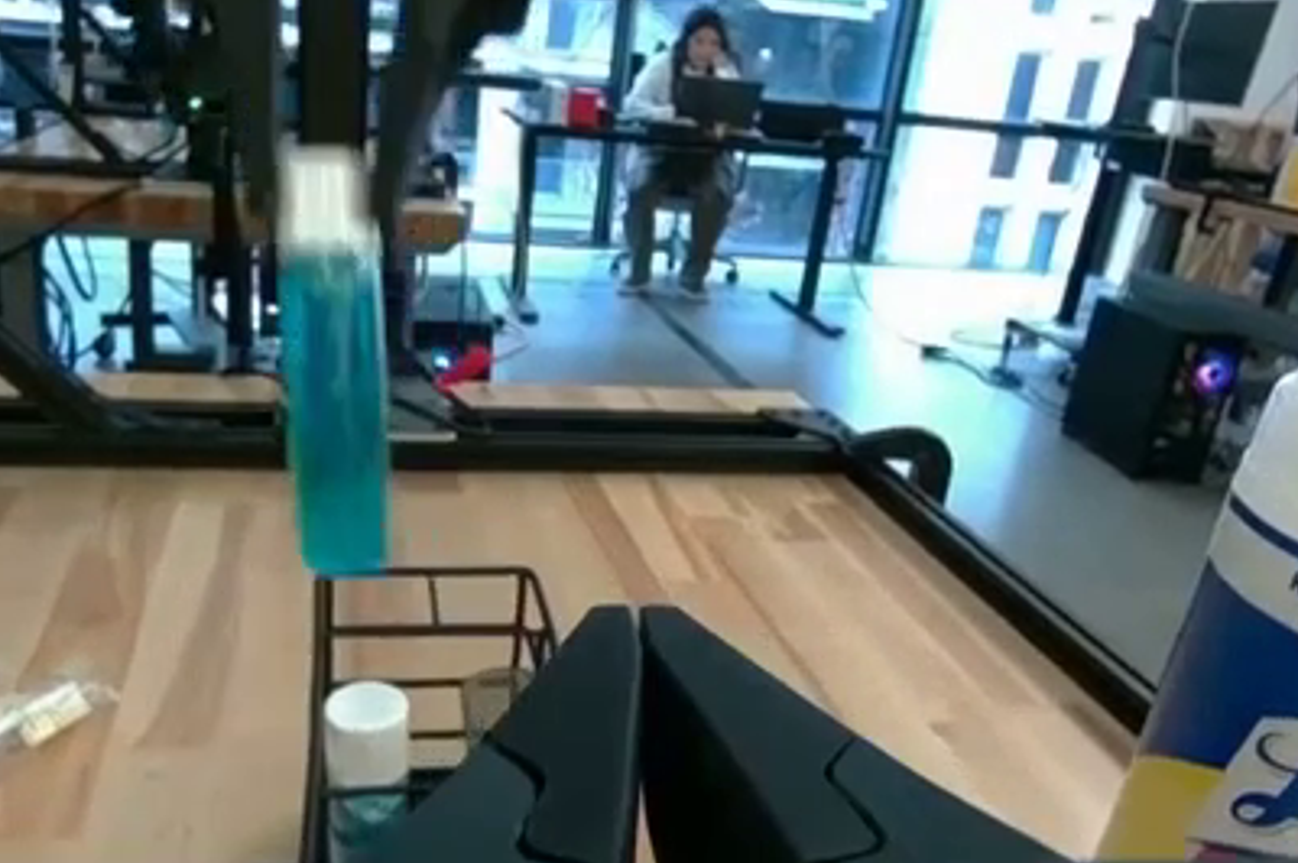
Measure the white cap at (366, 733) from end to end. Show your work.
Actual size ≈ 2.6 cm
Opposite edges: (366, 682), (366, 783)
Size in pixels = 783 - 682 = 101 px
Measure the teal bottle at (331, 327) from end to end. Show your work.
Actual size ≈ 9.2 cm
Opposite edges: (321, 146), (346, 573)
Size in pixels = √((346 - 321)² + (573 - 146)²) = 428 px
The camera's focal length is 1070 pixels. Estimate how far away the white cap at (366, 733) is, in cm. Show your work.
Distance = focal length × actual size / size in pixels = 1070 × 2.6 / 101 = 27.5 cm
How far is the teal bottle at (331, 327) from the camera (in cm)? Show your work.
Distance = focal length × actual size / size in pixels = 1070 × 9.2 / 428 = 23.0 cm
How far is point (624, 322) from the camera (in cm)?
391.3
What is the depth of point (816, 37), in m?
4.575
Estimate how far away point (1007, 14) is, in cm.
462.8
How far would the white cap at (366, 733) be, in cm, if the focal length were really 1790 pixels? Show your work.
Distance = focal length × actual size / size in pixels = 1790 × 2.6 / 101 = 46.1 cm
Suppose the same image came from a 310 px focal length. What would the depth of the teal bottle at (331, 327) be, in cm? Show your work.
Distance = focal length × actual size / size in pixels = 310 × 9.2 / 428 = 6.7 cm
